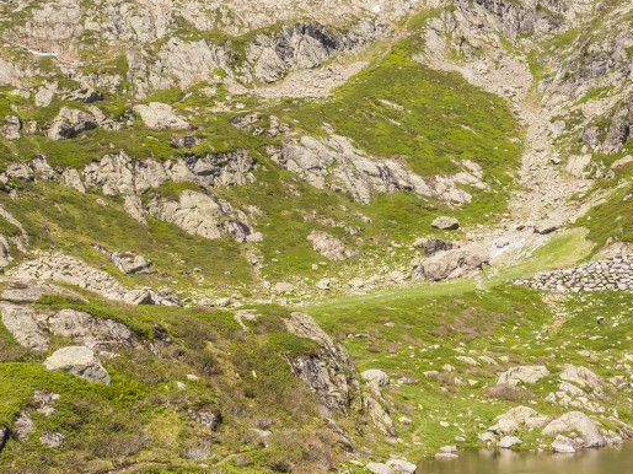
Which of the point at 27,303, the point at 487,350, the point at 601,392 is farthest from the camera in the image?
the point at 487,350

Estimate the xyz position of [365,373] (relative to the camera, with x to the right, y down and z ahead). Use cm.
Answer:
(452, 1231, 5567)

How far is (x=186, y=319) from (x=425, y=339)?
40750 mm

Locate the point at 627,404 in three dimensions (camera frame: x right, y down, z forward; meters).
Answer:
(29.21, 15.82, 56.20)

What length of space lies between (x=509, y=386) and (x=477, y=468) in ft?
61.3

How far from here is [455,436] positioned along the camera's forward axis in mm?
47546

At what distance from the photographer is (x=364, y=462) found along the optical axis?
3774 centimetres

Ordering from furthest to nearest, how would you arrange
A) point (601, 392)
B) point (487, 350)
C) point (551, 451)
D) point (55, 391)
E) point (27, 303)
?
point (487, 350), point (601, 392), point (551, 451), point (27, 303), point (55, 391)

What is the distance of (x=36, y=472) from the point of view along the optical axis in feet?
89.8

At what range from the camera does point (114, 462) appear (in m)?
29.5

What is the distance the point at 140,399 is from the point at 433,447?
72.0ft

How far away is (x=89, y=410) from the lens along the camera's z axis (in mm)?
31622

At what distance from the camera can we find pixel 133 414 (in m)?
32.7

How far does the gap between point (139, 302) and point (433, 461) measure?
27246 mm

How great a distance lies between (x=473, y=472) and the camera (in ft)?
128

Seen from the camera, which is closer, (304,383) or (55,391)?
(55,391)

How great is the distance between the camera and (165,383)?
119 feet

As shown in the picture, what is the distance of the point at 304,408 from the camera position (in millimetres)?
39739

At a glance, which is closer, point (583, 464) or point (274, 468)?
point (274, 468)

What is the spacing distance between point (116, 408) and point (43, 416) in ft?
11.7

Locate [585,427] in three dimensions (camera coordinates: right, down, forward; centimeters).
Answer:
(2089, 1488, 4669)

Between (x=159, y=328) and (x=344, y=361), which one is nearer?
(x=159, y=328)

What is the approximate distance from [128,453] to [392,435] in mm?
21274
